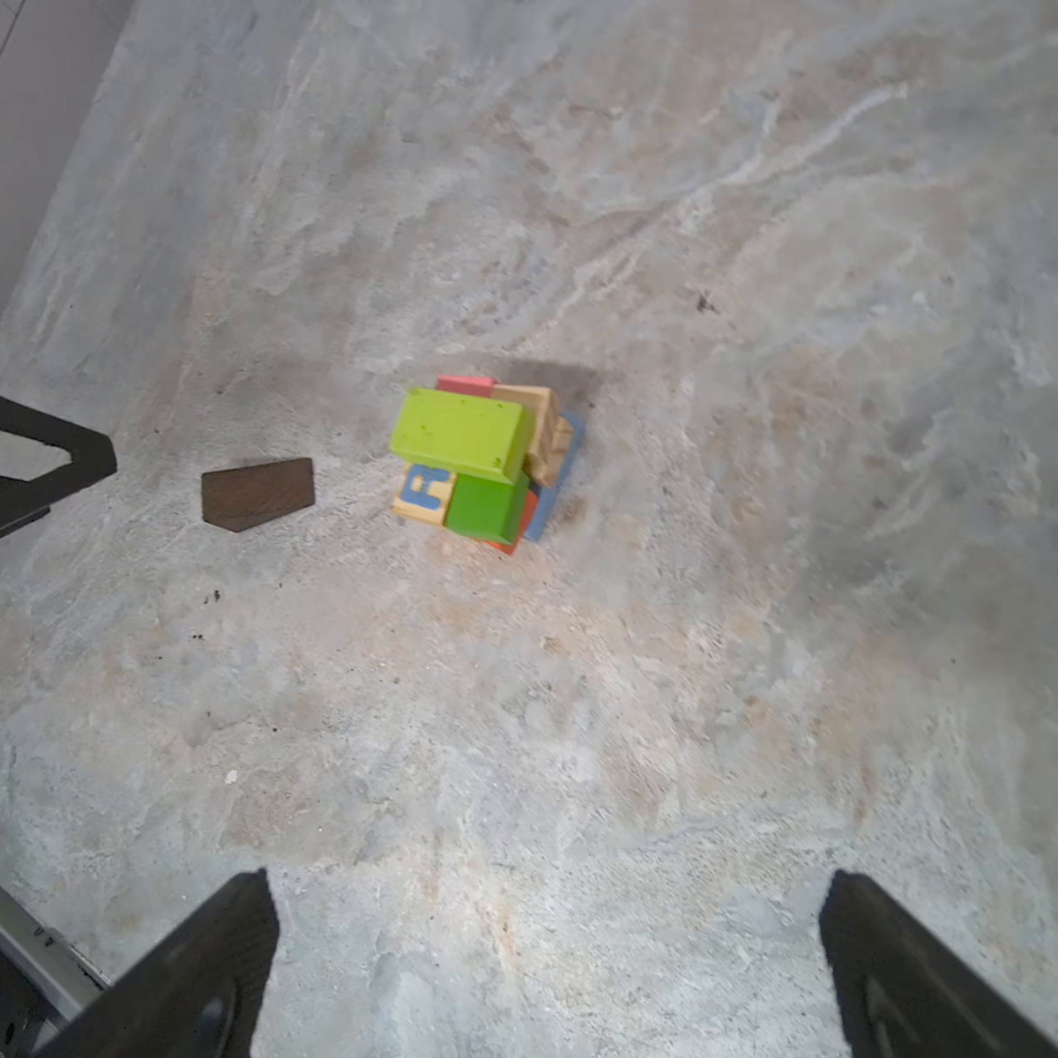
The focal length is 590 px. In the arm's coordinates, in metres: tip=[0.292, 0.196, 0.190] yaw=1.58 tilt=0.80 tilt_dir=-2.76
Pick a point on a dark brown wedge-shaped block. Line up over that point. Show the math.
Dark brown wedge-shaped block: pixel (260, 496)
Going straight down, the gripper lands at: (682, 805)
Gap right in the image ~ -0.245 m
Gap up in the image ~ 0.165 m
Image right, in the arm's axes = (cos(yaw), sin(yaw)) = (cos(1.58), sin(1.58)) = (-0.009, 1.000)
Image up, in the arm's axes = (-sin(yaw), cos(yaw)) = (-1.000, -0.009)
Move = gap right * image right + gap up * image up = -0.245 * (-0.009, 1.000) + 0.165 * (-1.000, -0.009) = (-0.163, -0.246) m
Goal = tip + move = (0.292, 0.196) + (-0.163, -0.246) = (0.129, -0.050) m
Length of the move = sqrt((-0.163)**2 + (-0.246)**2) = 0.295 m
Lined up to begin with (within 0.02 m)? 0.295 >= 0.02, so no
